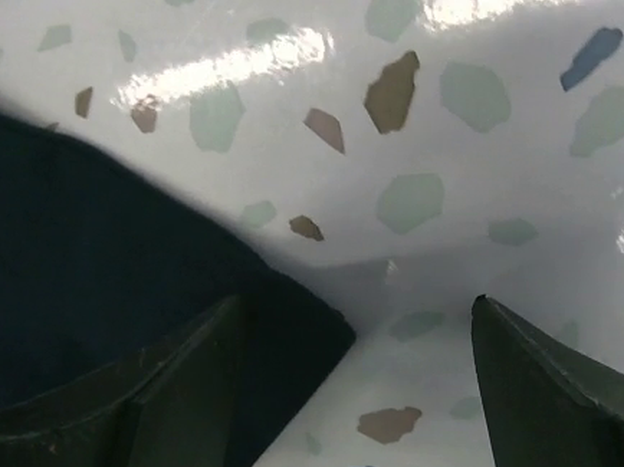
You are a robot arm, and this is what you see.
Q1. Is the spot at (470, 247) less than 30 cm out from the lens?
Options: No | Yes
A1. Yes

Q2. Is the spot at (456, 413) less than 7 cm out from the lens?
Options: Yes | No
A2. No

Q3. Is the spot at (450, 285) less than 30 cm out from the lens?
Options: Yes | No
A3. Yes

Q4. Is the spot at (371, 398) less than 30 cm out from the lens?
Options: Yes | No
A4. Yes

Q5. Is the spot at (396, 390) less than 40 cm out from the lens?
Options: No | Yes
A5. Yes

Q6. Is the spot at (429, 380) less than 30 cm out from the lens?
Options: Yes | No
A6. Yes

